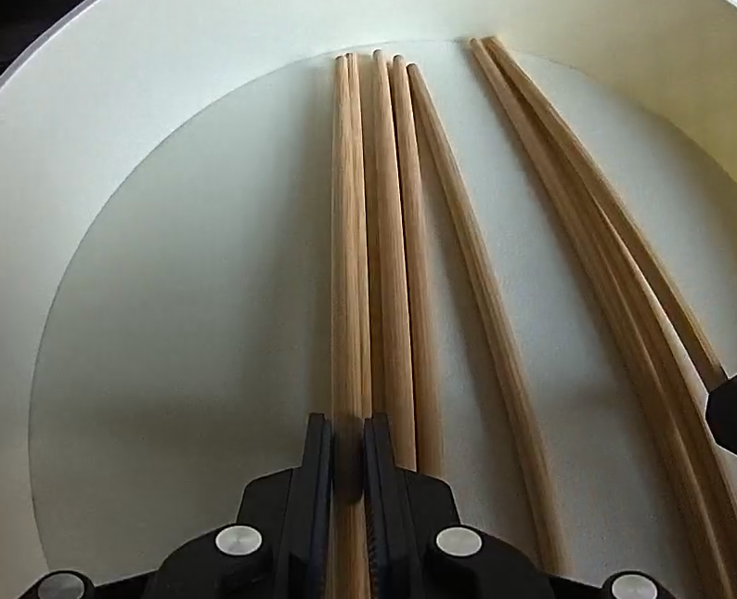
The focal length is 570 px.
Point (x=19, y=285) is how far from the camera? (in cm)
13.2 cm

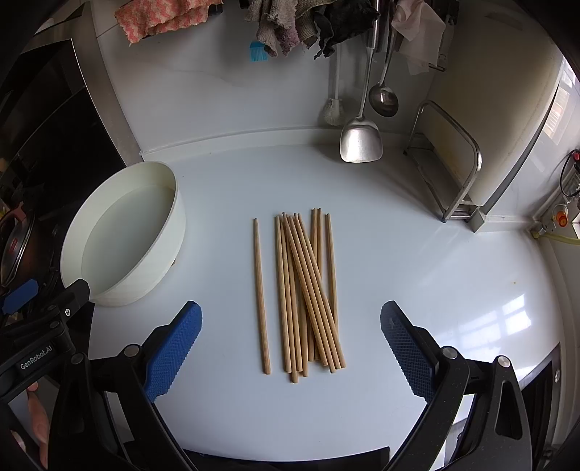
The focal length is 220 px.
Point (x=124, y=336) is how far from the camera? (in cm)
25.9 cm

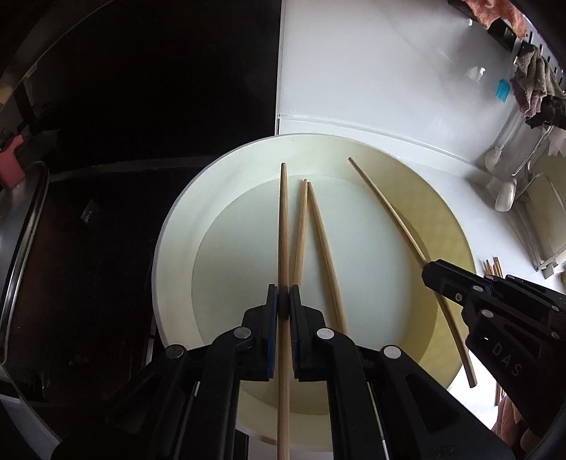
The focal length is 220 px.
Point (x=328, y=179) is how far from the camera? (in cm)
26.2 cm

